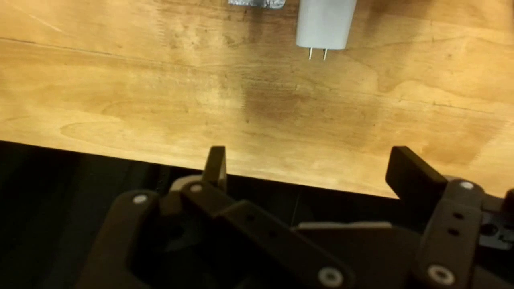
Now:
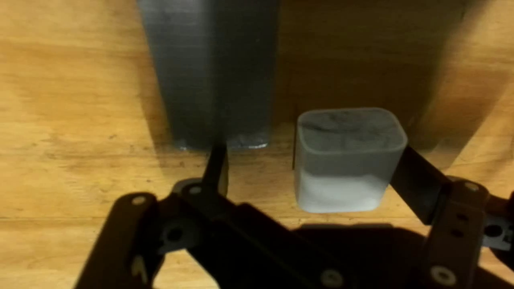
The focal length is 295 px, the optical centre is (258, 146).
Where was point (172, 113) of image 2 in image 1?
out of view
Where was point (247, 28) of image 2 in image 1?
out of view
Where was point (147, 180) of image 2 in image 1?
[205, 29]
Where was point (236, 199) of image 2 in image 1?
[257, 57]
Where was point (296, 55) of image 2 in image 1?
out of view
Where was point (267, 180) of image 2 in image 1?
[279, 41]
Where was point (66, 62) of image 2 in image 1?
out of view
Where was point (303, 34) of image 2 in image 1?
out of view
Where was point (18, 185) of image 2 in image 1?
[127, 23]
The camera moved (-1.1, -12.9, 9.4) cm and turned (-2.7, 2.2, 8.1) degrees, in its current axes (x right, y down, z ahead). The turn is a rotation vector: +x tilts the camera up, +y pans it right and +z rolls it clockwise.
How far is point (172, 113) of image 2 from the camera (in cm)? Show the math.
In image 1: out of view, so can't triangulate
Estimated depth ~ 13.2 cm
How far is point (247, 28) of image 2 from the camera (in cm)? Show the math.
In image 1: out of view, so can't triangulate
Estimated depth ~ 10.6 cm
